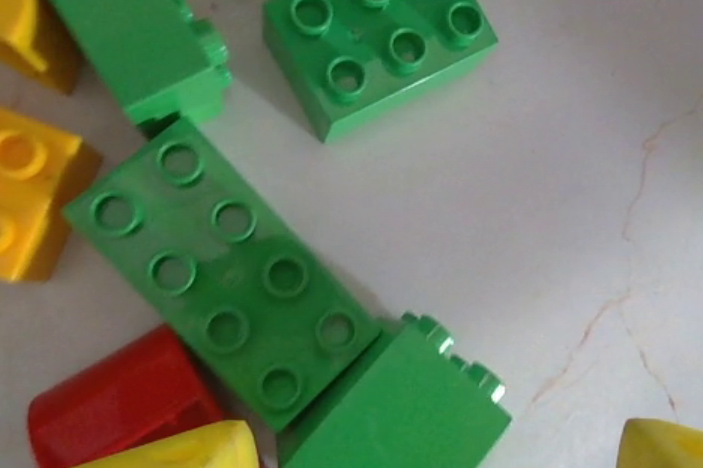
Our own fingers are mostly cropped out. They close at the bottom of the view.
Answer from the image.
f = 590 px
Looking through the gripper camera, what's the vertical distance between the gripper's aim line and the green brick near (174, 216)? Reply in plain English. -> 2.3 cm up relative to the gripper axis.
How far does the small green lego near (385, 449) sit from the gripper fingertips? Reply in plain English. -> Around 2.6 cm, I'd say.
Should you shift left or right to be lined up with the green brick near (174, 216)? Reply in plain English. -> Hmm, left.
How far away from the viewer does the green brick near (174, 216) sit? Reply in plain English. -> Roughly 12.0 cm from the viewpoint.
